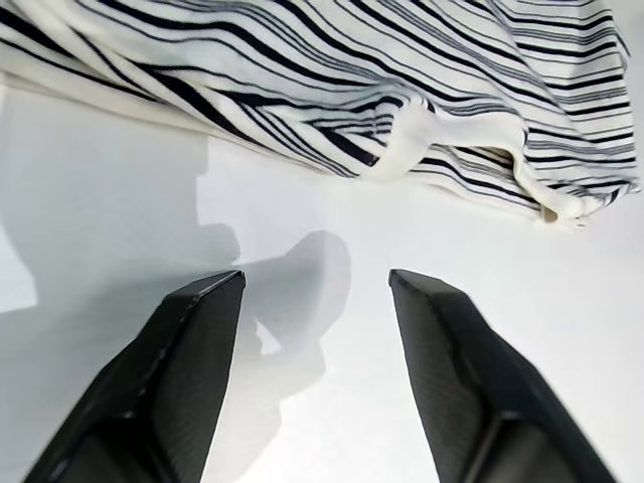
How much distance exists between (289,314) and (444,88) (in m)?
0.147

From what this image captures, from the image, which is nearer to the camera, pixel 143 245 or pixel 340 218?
pixel 143 245

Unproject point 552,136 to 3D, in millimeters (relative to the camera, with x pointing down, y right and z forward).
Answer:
(-86, 163, 215)

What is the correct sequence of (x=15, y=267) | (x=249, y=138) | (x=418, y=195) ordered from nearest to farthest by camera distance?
(x=15, y=267), (x=249, y=138), (x=418, y=195)

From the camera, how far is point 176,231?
10.3 cm

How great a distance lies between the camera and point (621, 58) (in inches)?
9.10

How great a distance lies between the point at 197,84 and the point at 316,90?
0.153 feet

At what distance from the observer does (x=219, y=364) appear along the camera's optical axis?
0.267ft

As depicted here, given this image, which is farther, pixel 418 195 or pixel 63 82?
pixel 418 195

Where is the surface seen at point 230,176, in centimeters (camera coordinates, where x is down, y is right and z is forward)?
(-3.0, -3.4, 11.3)

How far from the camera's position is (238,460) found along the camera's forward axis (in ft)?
0.337

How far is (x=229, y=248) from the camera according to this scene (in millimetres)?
112

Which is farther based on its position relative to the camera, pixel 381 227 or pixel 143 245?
pixel 381 227

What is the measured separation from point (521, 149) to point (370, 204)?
0.110 metres

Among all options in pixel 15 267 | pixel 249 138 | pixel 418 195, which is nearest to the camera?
pixel 15 267

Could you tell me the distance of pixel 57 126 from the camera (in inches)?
3.53

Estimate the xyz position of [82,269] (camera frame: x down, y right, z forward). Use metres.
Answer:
(0.003, -0.069, 0.088)

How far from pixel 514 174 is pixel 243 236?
0.559ft

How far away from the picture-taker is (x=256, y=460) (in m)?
0.106

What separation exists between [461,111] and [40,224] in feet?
0.623

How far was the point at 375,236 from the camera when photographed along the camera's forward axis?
0.472 feet

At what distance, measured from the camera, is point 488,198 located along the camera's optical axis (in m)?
0.185

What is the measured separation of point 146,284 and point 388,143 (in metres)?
0.106
